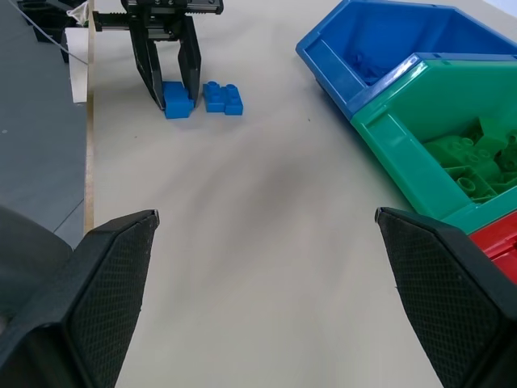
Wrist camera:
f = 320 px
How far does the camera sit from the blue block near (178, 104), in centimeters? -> 25.6
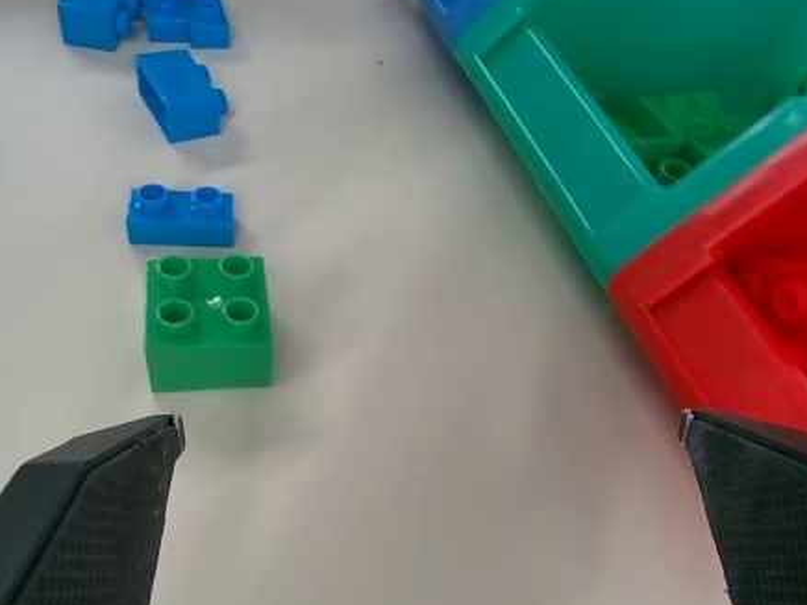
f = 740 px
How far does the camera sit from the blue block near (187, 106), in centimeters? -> 25.0
